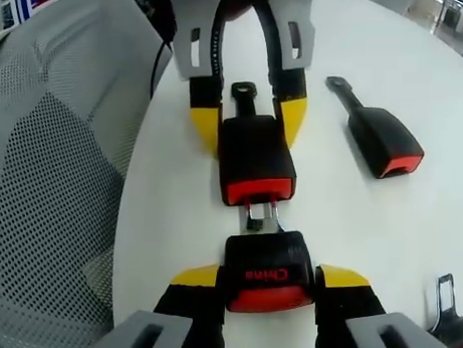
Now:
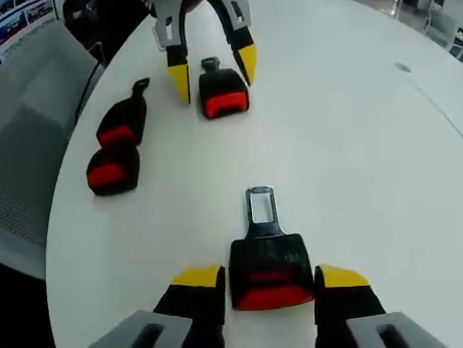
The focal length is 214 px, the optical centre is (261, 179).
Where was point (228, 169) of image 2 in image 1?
[406, 248]
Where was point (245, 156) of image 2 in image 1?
[416, 232]
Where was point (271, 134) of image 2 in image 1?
[429, 206]
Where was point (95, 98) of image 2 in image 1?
[174, 90]
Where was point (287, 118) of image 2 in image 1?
[434, 186]
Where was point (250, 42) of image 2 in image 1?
moved
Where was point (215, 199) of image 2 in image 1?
[400, 284]
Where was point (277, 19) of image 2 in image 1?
[377, 44]
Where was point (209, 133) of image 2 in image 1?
[378, 196]
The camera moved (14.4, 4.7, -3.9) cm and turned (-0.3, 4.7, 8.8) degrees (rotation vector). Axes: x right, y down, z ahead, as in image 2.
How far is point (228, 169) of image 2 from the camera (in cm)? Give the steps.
In image 1: (406, 248)
Lens distortion: too large to triangulate
Estimated depth: about 18.8 cm
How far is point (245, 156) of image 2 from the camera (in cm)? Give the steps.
In image 1: (416, 232)
Lens distortion: too large to triangulate
Estimated depth: about 19.7 cm
